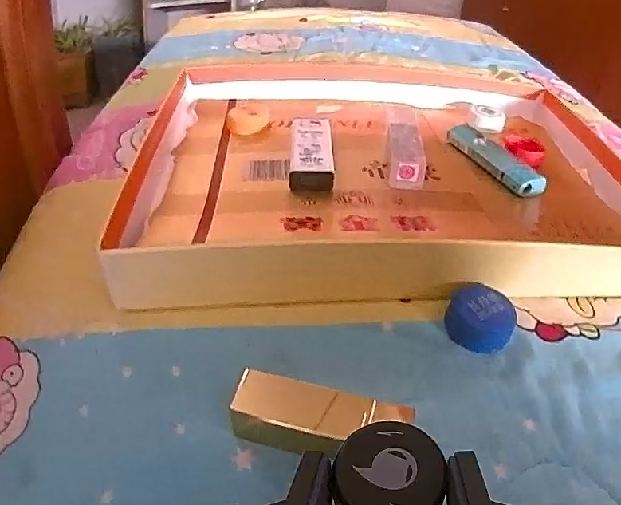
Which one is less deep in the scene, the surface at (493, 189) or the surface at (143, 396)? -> The surface at (143, 396).
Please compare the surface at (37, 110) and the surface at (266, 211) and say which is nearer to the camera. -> The surface at (266, 211).
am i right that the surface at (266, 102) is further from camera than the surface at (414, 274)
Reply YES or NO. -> YES.
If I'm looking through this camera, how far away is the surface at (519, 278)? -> Around 8.3 inches.
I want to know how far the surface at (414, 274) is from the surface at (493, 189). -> Around 4.7 inches.
